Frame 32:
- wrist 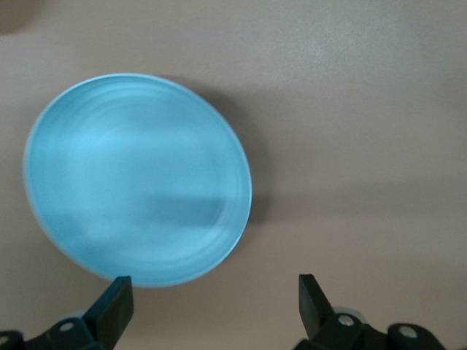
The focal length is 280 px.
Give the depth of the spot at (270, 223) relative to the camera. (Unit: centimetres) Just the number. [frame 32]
28.7

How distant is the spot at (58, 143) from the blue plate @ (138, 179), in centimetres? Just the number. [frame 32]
7.8

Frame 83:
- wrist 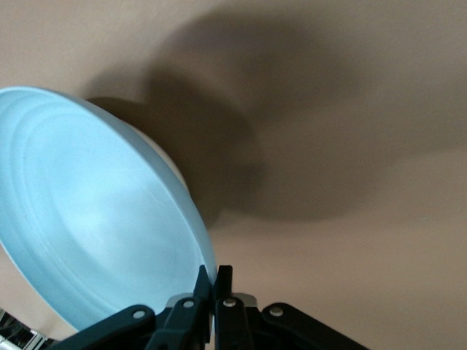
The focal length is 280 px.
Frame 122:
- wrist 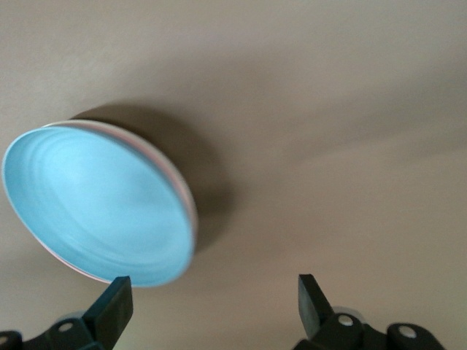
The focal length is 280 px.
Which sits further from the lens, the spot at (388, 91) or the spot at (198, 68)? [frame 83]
spot at (198, 68)

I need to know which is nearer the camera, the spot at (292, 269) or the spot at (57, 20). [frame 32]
spot at (57, 20)

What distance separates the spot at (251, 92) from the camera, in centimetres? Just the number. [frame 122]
24.2

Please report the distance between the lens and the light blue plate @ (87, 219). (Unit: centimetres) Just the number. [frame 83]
19.2

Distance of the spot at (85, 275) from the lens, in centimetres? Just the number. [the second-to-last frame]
21.3

